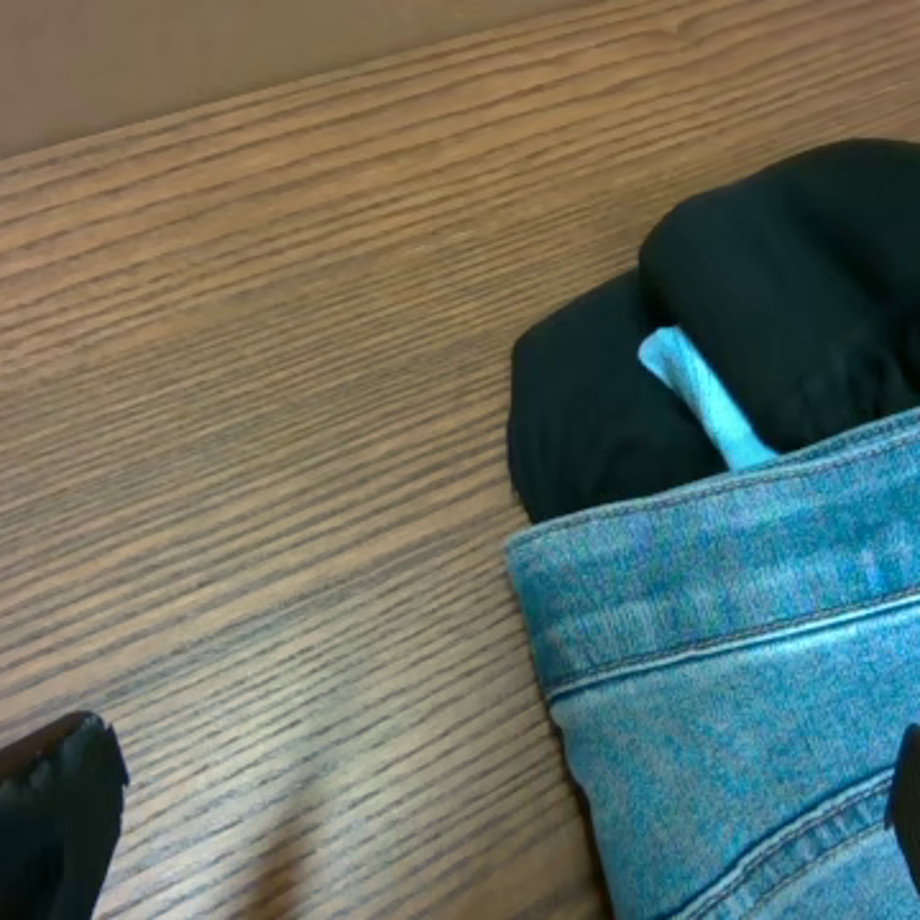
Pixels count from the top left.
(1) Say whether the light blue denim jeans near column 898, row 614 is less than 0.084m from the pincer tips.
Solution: no
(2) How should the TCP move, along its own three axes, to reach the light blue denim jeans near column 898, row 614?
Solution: 0.083m right, 0.033m down, 0.075m forward
